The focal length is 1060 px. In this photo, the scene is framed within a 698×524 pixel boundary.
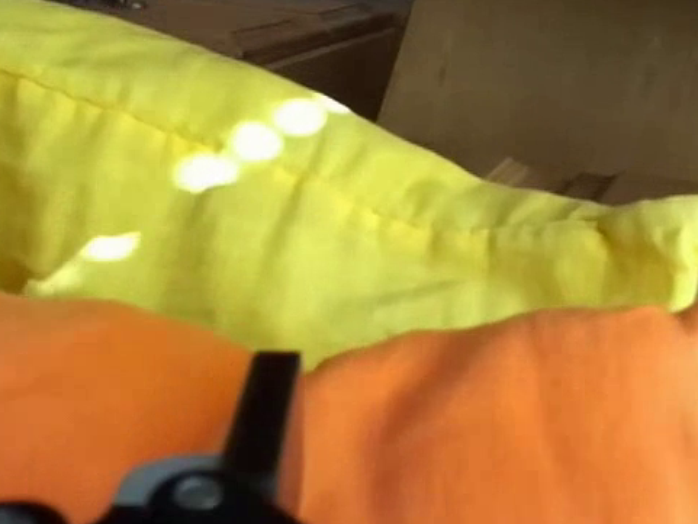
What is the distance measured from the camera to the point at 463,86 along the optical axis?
68.5cm

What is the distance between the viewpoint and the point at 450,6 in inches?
26.53

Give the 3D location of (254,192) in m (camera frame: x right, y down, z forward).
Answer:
(-0.028, -0.021, 0.316)

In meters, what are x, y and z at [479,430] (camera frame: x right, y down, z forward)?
(0.023, 0.030, 0.188)

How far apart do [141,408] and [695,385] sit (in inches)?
4.19

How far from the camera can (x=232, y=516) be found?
0.111 m

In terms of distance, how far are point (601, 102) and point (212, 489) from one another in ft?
1.896

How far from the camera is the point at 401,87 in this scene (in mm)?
701

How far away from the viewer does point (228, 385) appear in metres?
0.226

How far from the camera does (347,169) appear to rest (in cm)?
32.3

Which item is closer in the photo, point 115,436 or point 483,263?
point 115,436

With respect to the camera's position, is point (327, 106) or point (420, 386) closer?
point (420, 386)

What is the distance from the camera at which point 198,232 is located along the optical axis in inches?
12.29

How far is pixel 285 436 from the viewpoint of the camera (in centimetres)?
13.2

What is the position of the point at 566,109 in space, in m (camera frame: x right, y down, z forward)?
(0.136, -0.095, 0.663)

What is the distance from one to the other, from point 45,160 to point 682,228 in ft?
0.609

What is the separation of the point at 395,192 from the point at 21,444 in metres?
0.156

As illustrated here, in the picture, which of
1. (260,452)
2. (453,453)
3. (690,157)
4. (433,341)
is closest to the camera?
(260,452)

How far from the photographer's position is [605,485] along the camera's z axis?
0.183 metres

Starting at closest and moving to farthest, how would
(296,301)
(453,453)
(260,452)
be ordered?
(260,452) → (453,453) → (296,301)

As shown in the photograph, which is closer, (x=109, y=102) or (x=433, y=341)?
(x=433, y=341)

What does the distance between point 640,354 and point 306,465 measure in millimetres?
65

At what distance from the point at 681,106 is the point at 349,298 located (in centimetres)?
40.1
